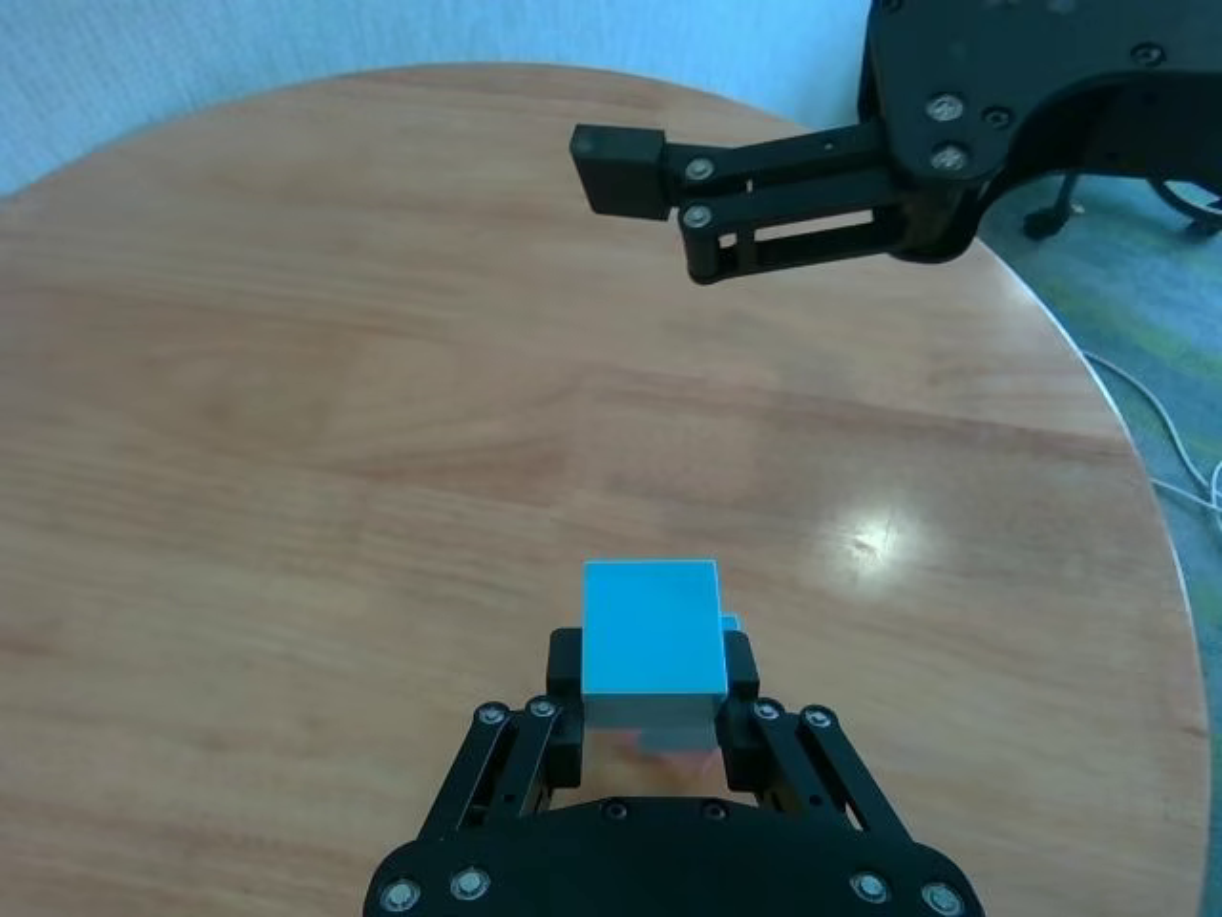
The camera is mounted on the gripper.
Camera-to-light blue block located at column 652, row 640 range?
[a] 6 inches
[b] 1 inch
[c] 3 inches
[a]
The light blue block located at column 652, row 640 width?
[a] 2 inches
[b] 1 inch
[b]
